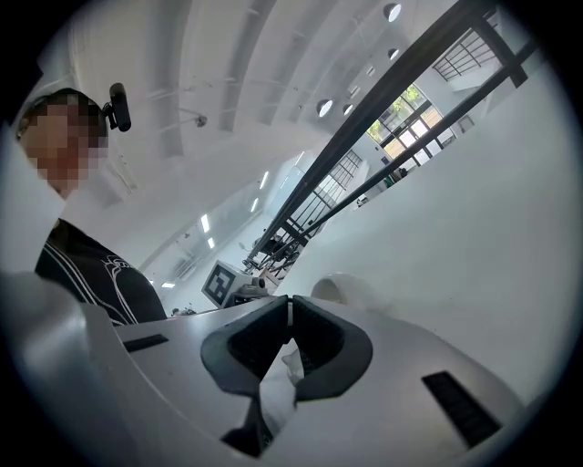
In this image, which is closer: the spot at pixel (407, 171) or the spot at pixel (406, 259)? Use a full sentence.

Looking at the spot at pixel (407, 171) and the spot at pixel (406, 259), the camera sits closer to the spot at pixel (406, 259).

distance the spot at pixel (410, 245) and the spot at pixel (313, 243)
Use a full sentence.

Going straight from the spot at pixel (410, 245) to the spot at pixel (313, 243) covers 53.3 cm.

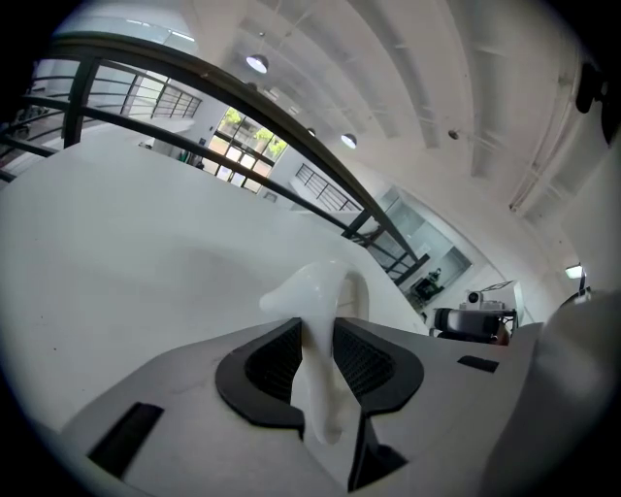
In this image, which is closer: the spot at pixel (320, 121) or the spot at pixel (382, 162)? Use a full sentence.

Looking at the spot at pixel (320, 121) and the spot at pixel (382, 162), the camera sits closer to the spot at pixel (382, 162).

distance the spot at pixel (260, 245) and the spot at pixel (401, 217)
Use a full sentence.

Going straight from the spot at pixel (260, 245) to the spot at pixel (401, 217) covers 656.2 cm.

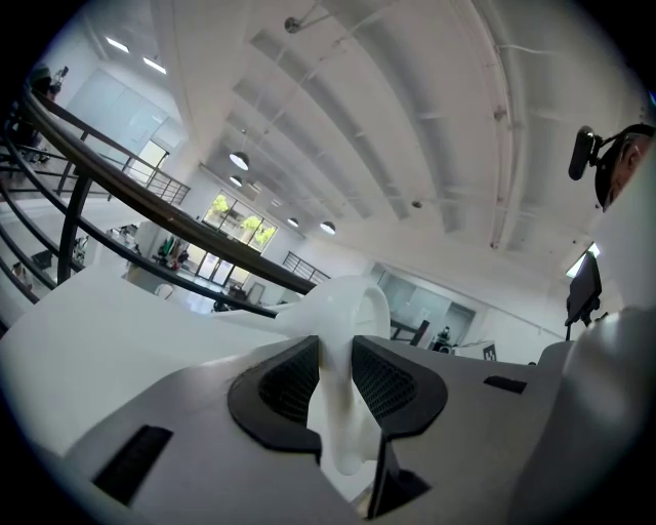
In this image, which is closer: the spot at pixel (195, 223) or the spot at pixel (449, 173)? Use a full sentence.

Looking at the spot at pixel (195, 223) and the spot at pixel (449, 173), the camera sits closer to the spot at pixel (195, 223).

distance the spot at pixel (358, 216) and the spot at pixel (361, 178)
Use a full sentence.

Going straight from the spot at pixel (358, 216) to the spot at pixel (361, 178) covers 211.7 cm.

